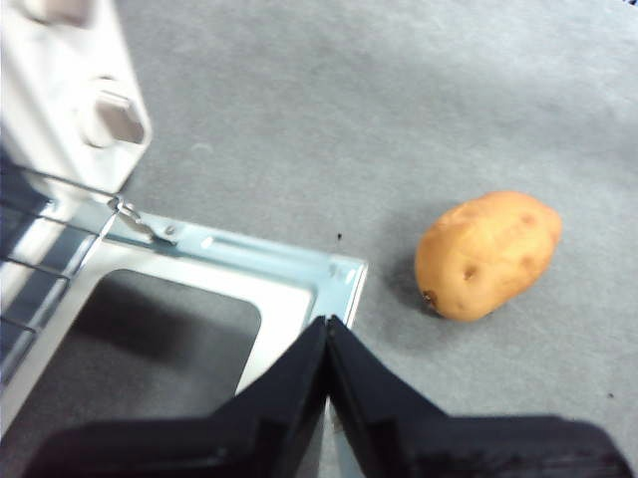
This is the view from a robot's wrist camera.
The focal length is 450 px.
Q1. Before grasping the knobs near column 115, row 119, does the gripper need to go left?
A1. yes

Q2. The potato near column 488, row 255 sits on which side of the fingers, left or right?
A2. right

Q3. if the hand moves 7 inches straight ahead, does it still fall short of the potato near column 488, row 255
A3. no

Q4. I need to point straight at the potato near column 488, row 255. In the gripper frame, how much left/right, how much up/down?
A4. 3.4 inches to the right; 0.9 inches down

